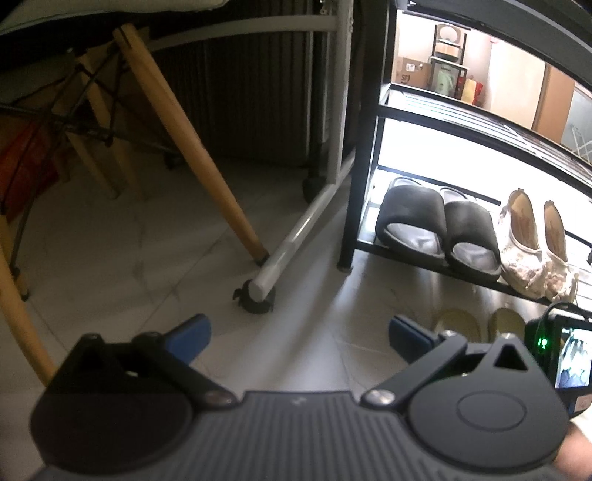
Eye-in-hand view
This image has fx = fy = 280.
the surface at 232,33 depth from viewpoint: 366 millimetres
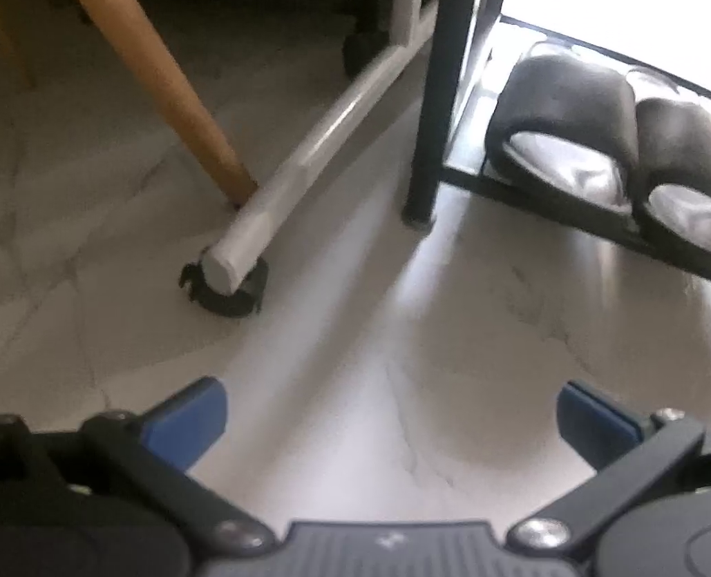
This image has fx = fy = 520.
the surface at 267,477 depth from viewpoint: 281 millimetres
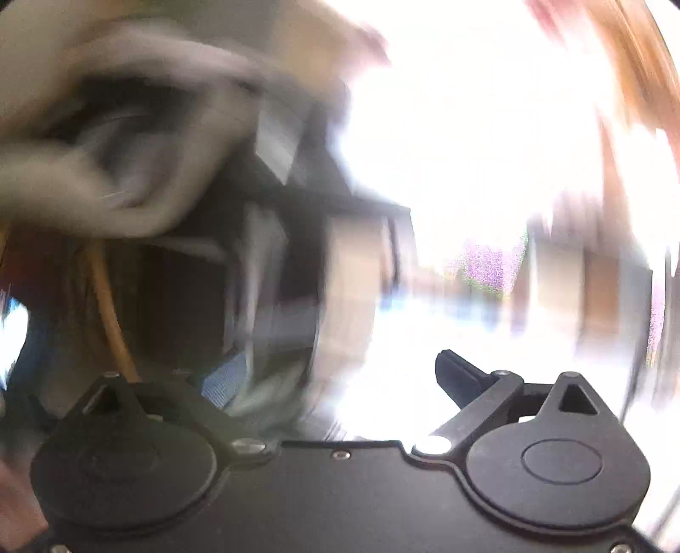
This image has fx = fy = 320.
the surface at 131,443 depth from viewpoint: 49 millimetres
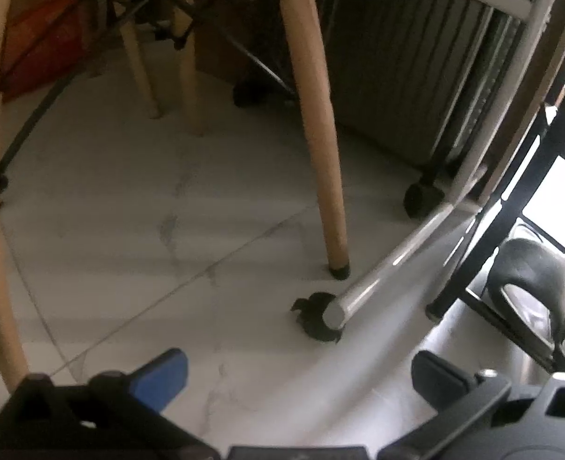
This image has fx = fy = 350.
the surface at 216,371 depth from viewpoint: 302 millimetres
